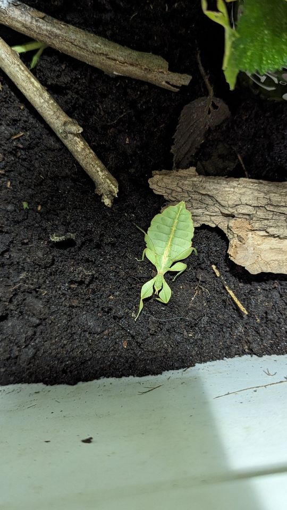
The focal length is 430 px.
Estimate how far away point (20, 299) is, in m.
0.210
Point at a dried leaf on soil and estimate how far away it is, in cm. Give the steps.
Location: (196, 127)
Endpoints: (173, 162), (216, 97)
Size in pixels = sqrt((216 - 173)**2 + (162 - 97)**2) = 78 px
Physical size ~ 4.0 cm
Distance from the camera = focal length * physical size / size in pixels = 430 * 4.0 / 78 = 22.1 cm
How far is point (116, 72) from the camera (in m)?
0.204
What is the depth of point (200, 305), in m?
0.222
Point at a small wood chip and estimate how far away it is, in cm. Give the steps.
Location: (230, 291)
Endpoints: (212, 264), (246, 314)
Size in pixels = sqrt((246 - 212)**2 + (314 - 264)**2) = 60 px
Physical size ~ 3.1 cm
Distance from the camera = focal length * physical size / size in pixels = 430 * 3.1 / 60 = 22.2 cm
